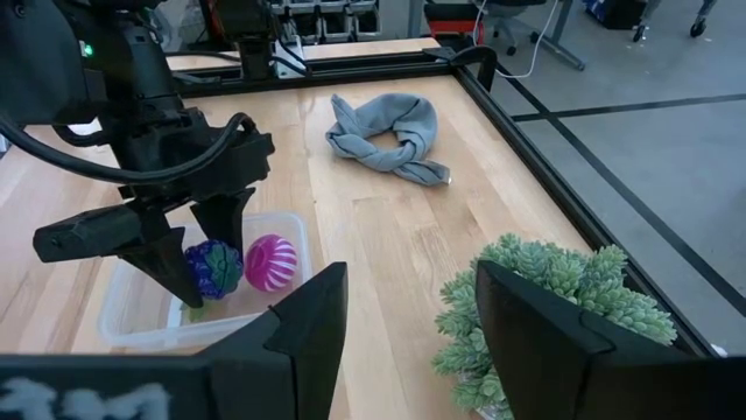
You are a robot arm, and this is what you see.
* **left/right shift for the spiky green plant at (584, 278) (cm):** right: 12.4
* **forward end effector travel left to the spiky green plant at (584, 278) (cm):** 11.6
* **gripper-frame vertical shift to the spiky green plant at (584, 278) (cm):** down: 6.9
